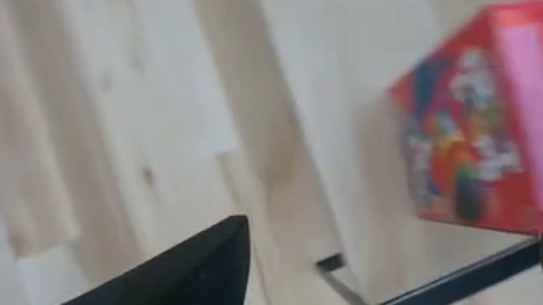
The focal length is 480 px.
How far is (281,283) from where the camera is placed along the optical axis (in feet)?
1.26

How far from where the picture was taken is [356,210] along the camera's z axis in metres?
0.24

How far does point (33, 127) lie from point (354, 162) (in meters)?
0.26

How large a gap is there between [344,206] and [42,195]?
243 millimetres

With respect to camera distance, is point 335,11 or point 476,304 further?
point 476,304

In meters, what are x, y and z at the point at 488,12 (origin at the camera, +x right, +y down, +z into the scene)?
(0.066, -0.043, 0.138)

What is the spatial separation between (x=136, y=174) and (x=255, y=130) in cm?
9.6

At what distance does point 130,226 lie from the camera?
38.2 cm

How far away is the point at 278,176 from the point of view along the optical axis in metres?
0.39

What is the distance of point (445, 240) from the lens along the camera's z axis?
0.802 ft

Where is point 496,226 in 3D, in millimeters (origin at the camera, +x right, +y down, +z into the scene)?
(81, 27, 162)

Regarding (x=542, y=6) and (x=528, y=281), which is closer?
(x=542, y=6)

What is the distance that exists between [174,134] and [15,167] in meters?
0.11

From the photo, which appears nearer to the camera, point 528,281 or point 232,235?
point 232,235

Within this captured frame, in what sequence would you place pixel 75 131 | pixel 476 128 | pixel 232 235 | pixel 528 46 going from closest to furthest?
1. pixel 232 235
2. pixel 528 46
3. pixel 476 128
4. pixel 75 131

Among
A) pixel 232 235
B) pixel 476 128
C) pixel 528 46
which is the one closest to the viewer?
pixel 232 235

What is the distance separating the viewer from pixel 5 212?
1.239 feet

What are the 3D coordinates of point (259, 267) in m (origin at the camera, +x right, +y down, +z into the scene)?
(-0.008, 0.090, 0.385)

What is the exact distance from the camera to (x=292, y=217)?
0.39m

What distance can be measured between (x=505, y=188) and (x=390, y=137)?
0.10 metres

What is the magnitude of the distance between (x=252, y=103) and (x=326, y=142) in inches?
6.29

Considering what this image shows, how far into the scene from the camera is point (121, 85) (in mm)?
391

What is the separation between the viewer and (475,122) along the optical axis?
0.16m
